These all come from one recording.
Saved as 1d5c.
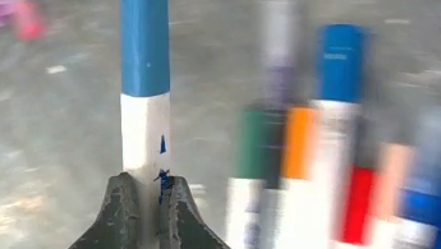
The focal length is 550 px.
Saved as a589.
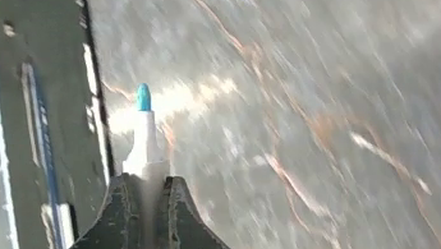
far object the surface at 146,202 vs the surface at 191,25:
The surface at 191,25.
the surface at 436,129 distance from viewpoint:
7.6 inches.
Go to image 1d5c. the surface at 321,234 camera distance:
9.1 inches.
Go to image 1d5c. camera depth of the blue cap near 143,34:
5.2 inches.
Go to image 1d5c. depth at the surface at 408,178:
8.7 inches.
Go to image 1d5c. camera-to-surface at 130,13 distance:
5.2 inches.
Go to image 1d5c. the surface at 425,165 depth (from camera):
8.7 inches.
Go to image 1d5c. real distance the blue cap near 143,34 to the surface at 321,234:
5.2 inches.
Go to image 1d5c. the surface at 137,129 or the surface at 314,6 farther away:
The surface at 314,6.
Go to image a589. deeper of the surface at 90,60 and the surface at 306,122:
The surface at 90,60.
